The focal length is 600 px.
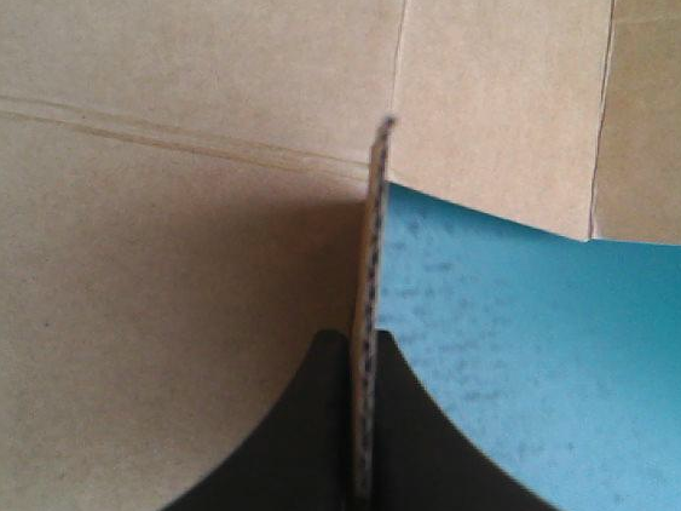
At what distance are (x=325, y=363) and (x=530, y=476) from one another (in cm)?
17.7

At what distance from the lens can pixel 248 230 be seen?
0.189m

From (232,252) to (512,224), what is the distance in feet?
0.366

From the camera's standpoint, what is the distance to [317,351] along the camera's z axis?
0.354 ft

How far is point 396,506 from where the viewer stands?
0.066m

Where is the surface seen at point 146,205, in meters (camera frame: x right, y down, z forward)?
(-0.057, -0.015, 0.178)

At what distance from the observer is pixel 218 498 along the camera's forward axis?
0.068 meters

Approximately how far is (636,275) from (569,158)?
0.200 ft

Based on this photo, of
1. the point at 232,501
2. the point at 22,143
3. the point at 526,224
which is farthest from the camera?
the point at 526,224

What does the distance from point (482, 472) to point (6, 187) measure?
14.9cm

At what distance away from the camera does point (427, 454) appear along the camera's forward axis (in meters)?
0.078

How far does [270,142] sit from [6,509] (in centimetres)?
12.8

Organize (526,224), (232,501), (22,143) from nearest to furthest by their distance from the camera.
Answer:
(232,501) < (22,143) < (526,224)

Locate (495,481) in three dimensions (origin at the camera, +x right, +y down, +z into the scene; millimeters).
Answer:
(18, 26, 72)

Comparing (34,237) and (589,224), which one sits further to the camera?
(589,224)

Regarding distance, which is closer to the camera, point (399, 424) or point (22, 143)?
point (399, 424)

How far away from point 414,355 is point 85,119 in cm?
13.6

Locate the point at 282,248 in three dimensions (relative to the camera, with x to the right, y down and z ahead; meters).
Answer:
(-0.019, -0.002, 0.193)

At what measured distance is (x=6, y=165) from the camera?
165mm

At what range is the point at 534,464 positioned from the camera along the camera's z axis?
0.807 ft

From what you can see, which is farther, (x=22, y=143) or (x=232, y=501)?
(x=22, y=143)

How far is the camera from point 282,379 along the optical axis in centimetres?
19.5

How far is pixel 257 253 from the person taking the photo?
0.624ft
